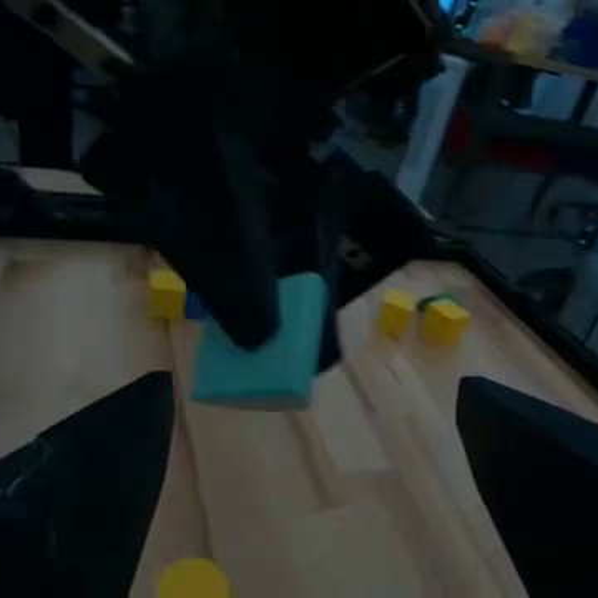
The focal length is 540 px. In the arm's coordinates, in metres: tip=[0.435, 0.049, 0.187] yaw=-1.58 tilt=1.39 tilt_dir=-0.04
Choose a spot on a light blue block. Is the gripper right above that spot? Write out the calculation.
Light blue block: pixel (259, 379)
Spot straight below the gripper: below the image
Error right in the image ≈ -0.011 m
Error up in the image ≈ 0.016 m
Image right, in the arm's axes = (cos(yaw), sin(yaw)) = (cos(-1.58), sin(-1.58)) = (-0.009, -1.000)
Image up, in the arm's axes = (-sin(yaw), cos(yaw)) = (1.000, -0.009)
Move = error right × image right + error up × image up = -0.011 × (-0.009, -1.000) + 0.016 × (1.000, -0.009) = (0.016, 0.011) m
Target = tip + move = (0.435, 0.049) + (0.016, 0.011) = (0.451, 0.060) m
Length of the move = √(0.016² + 0.011²) = 0.019 m
Lined up (within 0.02 m)? 0.019 < 0.02, so yes
